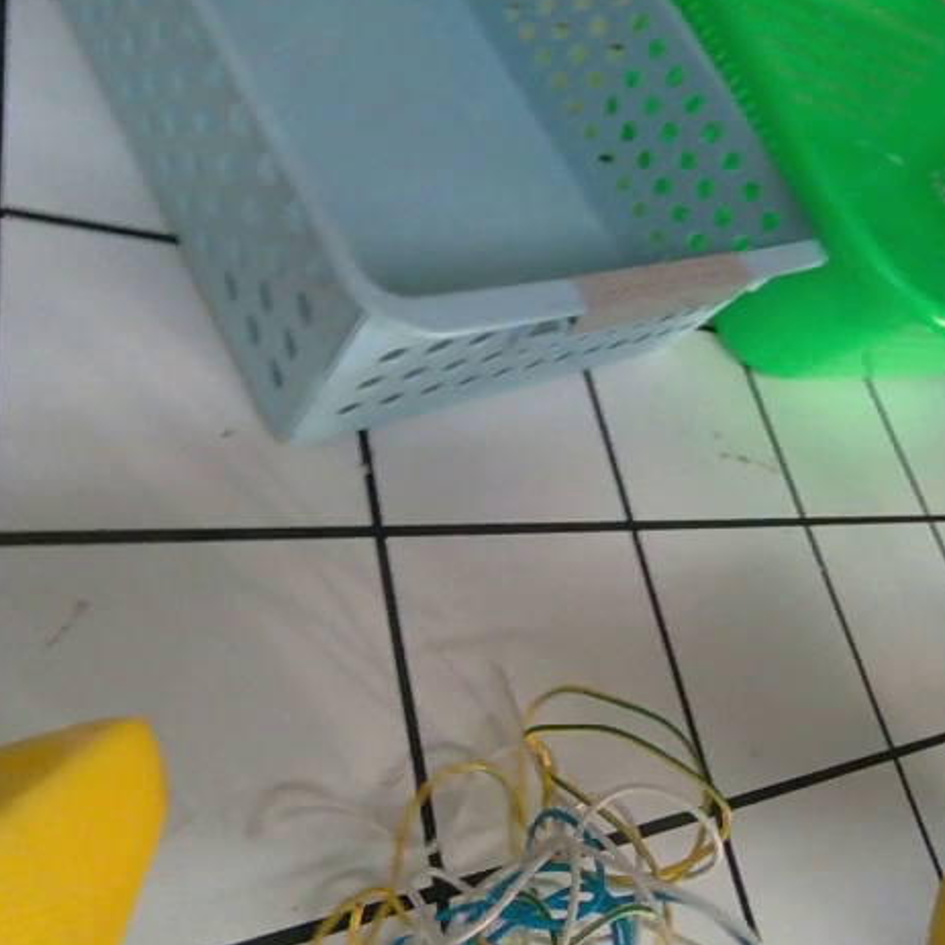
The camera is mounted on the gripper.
The left/right gap between the gripper fingers and the light blue basket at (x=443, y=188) measures 4.5 cm left.
The light blue basket is at a depth of 32.6 cm.
In the camera picture, the vertical way to aim at the light blue basket is up.
